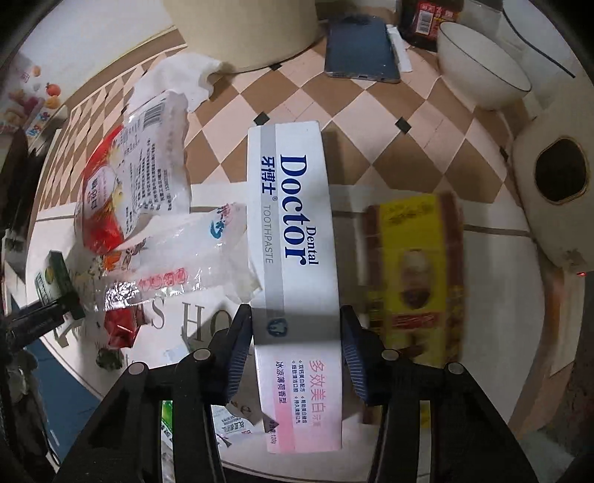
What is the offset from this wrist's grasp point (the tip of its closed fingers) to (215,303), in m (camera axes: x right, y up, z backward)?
(-0.054, 0.001, -0.010)

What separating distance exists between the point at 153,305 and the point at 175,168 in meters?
0.11

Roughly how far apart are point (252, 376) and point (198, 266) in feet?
0.27

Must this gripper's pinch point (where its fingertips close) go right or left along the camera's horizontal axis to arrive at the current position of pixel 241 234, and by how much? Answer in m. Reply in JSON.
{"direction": "left", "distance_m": 0.037}

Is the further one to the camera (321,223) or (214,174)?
(214,174)

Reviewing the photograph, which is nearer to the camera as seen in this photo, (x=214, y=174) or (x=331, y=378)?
(x=331, y=378)

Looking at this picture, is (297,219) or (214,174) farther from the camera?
(214,174)

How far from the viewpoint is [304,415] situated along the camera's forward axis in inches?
3.98

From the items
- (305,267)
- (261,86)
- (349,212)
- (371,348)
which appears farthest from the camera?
(261,86)

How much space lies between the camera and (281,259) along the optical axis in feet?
0.38

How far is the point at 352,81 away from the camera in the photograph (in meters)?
0.15

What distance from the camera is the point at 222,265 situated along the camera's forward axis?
14.2 centimetres

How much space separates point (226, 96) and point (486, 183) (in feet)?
0.76

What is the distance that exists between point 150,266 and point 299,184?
12.7 centimetres

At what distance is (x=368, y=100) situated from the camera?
0.487ft

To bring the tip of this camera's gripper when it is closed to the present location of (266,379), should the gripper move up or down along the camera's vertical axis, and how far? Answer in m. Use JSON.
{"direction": "down", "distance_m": 0.032}

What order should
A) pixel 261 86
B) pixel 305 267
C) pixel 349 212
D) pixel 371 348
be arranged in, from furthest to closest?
pixel 261 86 > pixel 349 212 > pixel 305 267 > pixel 371 348

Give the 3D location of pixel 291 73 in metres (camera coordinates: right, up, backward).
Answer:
(-0.004, 0.158, -0.162)

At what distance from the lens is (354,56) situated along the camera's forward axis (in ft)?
0.50

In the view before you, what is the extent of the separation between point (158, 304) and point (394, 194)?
18.3cm

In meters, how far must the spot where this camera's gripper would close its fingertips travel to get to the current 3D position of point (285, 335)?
0.02

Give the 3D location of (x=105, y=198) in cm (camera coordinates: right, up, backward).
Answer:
(-19.4, 5.1, -16.9)

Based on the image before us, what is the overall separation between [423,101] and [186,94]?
0.22 meters

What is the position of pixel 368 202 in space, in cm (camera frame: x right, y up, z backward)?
(4.5, 2.9, -13.7)

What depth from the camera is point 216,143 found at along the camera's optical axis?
15.9 cm

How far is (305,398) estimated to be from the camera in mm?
103

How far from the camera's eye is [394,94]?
14.6 cm
